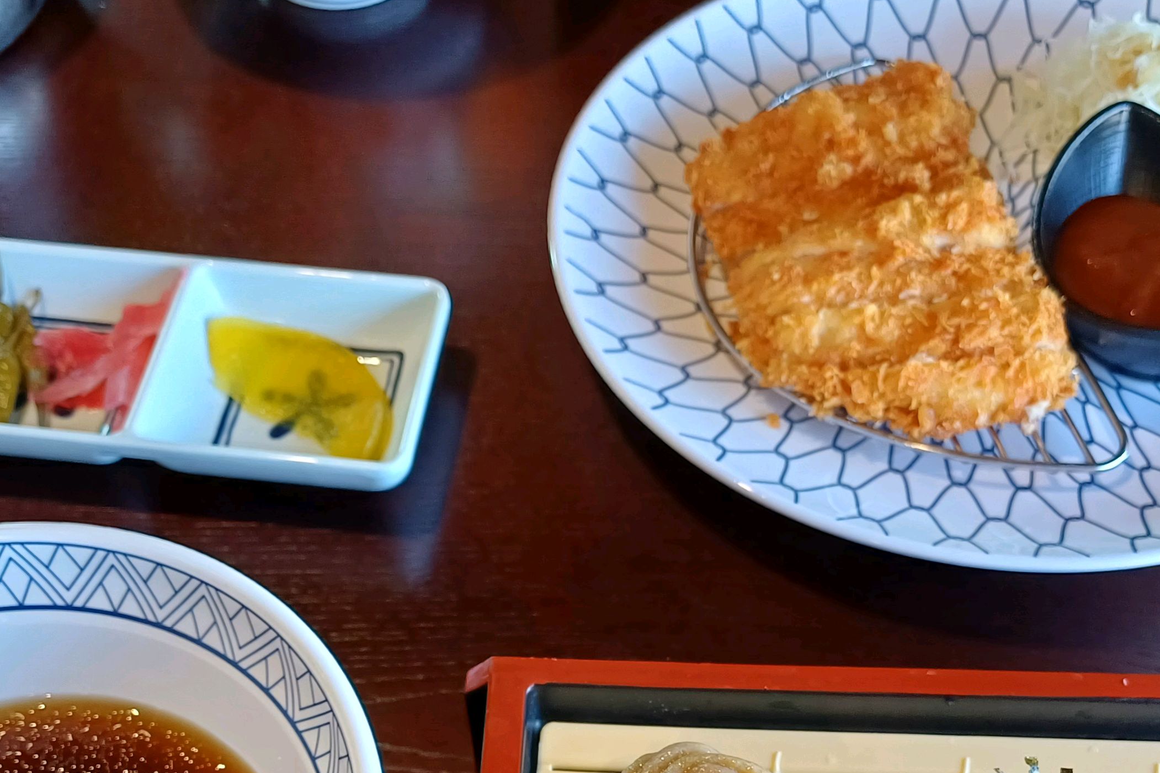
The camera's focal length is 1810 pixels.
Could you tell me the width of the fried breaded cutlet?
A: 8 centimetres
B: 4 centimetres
A
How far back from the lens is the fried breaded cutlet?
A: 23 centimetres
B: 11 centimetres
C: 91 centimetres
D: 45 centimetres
D
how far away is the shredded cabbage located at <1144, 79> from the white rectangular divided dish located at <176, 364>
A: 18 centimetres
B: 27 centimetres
B
